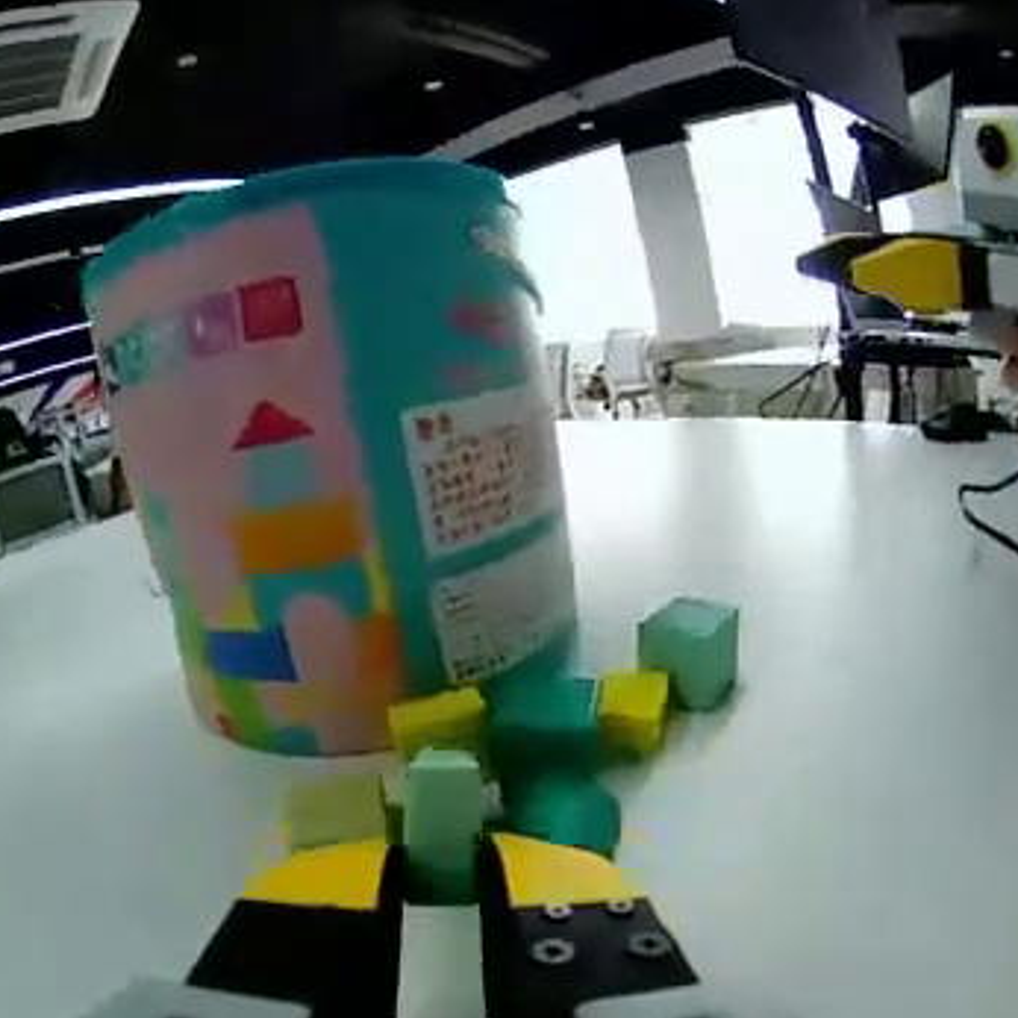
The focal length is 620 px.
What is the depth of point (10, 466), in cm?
221.6
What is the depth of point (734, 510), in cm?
40.9
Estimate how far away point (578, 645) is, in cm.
27.3
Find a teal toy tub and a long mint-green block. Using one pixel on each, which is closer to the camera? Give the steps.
Teal toy tub: pixel (328, 445), depth ≈ 18.7 cm
Long mint-green block: pixel (442, 810), depth ≈ 12.0 cm
Compare the depths: 12.0 < 18.7
Answer: long mint-green block
